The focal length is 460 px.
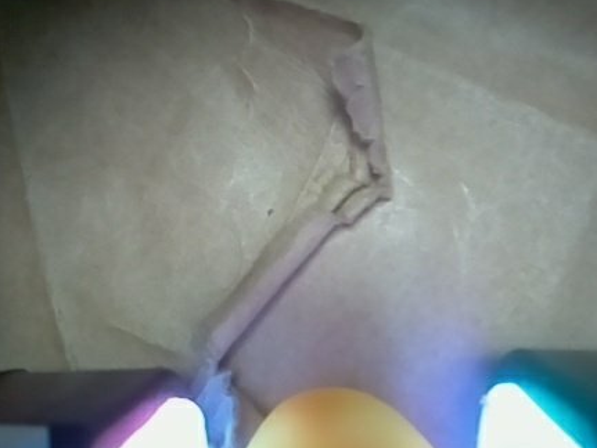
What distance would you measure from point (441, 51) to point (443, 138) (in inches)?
0.53

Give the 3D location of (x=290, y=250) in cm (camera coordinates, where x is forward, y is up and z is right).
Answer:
(6.4, -0.4, -0.1)

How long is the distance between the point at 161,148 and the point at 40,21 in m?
0.033

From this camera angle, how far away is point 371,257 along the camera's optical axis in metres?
0.063

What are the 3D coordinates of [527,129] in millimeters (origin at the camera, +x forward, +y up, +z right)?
(64, 14, 33)

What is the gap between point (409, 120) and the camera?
0.065m

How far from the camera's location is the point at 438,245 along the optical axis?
0.063 meters

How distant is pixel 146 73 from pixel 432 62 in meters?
0.044

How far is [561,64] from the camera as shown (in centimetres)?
6.5

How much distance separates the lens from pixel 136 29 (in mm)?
73

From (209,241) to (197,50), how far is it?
30mm

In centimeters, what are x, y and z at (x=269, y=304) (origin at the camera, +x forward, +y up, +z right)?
(6.5, -1.1, -0.4)

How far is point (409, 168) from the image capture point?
0.211 ft

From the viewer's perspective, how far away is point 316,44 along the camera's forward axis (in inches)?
2.66

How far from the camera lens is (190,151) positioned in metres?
0.067

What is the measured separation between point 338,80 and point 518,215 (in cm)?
3.2

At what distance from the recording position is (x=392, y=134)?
0.065 metres
